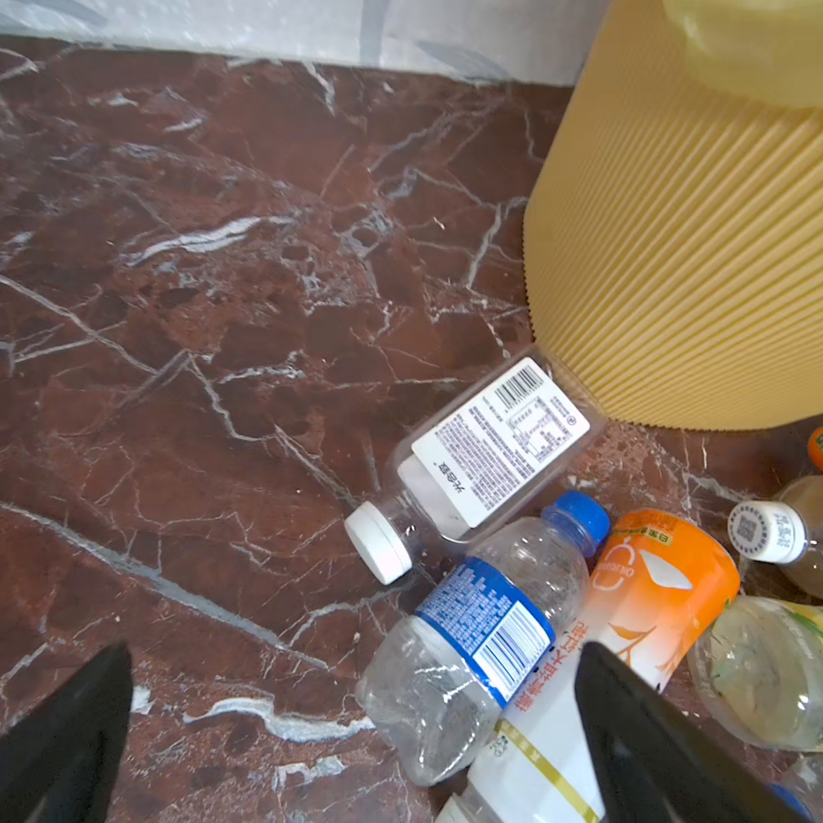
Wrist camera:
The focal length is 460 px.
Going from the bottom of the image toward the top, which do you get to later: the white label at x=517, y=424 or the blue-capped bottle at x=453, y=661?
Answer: The white label.
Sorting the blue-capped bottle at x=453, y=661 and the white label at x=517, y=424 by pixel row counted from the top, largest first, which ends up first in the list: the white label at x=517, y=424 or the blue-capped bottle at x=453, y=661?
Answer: The blue-capped bottle.
